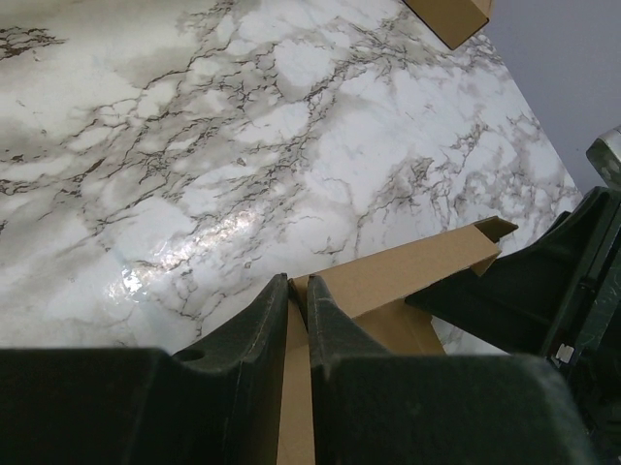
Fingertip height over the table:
8.2cm
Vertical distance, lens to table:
20.8cm
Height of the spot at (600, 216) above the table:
13.9cm
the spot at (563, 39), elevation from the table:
6.4cm
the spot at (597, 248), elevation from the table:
13.4cm
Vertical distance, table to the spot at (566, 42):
6.5cm
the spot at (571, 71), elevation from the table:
5.4cm
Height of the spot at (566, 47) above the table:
6.2cm
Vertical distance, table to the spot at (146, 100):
0.0cm
